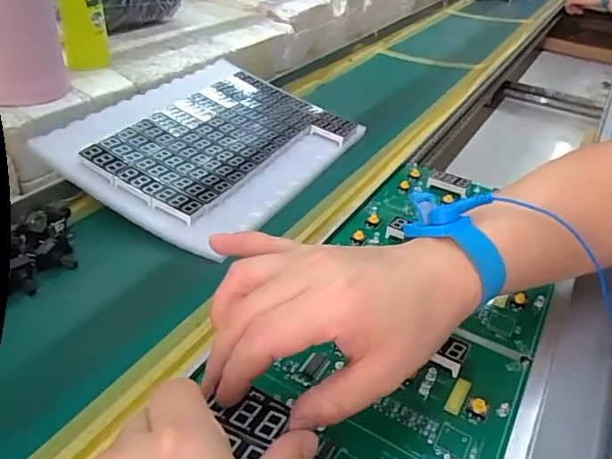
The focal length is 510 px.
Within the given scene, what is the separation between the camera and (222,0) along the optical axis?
79.4cm

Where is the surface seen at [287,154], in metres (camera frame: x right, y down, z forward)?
(-0.018, -0.072, 0.493)

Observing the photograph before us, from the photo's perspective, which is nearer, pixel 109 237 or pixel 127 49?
pixel 109 237

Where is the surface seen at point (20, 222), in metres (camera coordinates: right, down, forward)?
(-0.219, -0.005, 0.391)

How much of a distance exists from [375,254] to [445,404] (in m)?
0.115

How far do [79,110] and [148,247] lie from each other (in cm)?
17.8

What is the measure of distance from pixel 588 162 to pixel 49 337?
1.192 ft

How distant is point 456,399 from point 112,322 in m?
0.223

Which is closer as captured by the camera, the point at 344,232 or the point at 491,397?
the point at 491,397

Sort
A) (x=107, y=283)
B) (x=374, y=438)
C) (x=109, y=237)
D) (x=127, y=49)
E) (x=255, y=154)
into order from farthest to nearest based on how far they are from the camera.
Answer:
(x=127, y=49) → (x=255, y=154) → (x=109, y=237) → (x=107, y=283) → (x=374, y=438)

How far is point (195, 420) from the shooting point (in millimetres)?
179

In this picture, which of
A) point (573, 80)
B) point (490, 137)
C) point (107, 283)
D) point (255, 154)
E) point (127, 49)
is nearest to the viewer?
point (107, 283)

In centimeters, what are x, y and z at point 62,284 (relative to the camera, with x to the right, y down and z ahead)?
(-17.1, 3.9, 35.9)

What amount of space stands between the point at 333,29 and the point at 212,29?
276 millimetres

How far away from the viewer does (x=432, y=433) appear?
0.285m

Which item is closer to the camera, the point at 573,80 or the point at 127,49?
the point at 127,49

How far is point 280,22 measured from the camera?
2.431 ft

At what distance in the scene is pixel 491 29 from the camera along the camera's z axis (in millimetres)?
1002

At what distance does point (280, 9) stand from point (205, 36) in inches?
6.11

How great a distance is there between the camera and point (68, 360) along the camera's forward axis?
12.16 inches

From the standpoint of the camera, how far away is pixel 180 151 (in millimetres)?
454

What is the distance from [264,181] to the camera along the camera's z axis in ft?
1.490

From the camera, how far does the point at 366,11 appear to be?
0.954 meters
